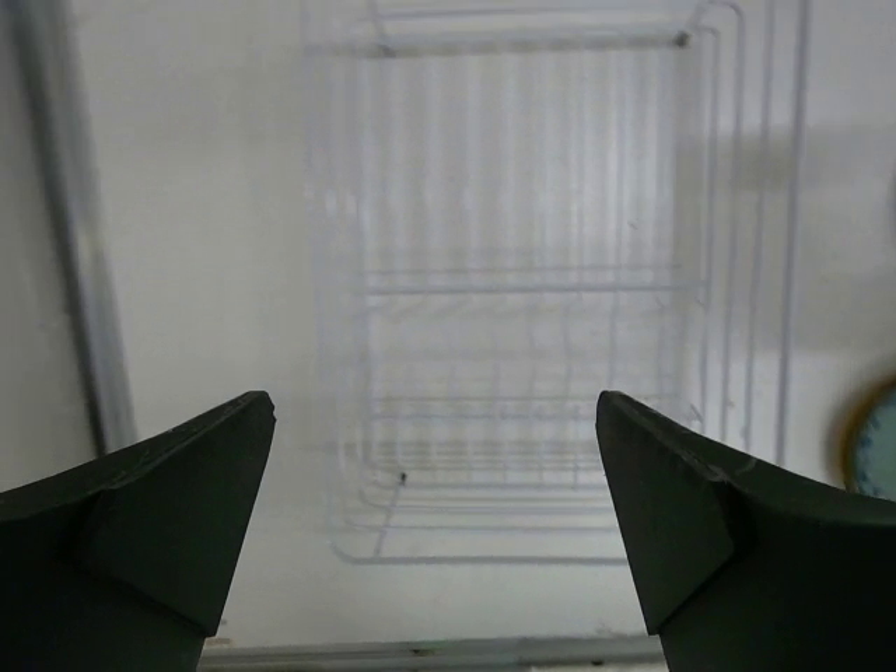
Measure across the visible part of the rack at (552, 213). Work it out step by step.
True size ≈ 39.9 cm
Edges: (317, 282), (791, 282)
Size in pixels = 791 − 317 = 474 px
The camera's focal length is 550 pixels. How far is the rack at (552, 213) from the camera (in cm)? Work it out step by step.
Distance from the camera = focal length × true size ÷ size in pixels = 550 × 39.9 ÷ 474 = 46.3 cm
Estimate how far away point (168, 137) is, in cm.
46.4
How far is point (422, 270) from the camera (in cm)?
46.6
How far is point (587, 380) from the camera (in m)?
0.47
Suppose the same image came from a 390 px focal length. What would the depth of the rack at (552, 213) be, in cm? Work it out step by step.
Distance from the camera = focal length × true size ÷ size in pixels = 390 × 39.9 ÷ 474 = 32.8 cm
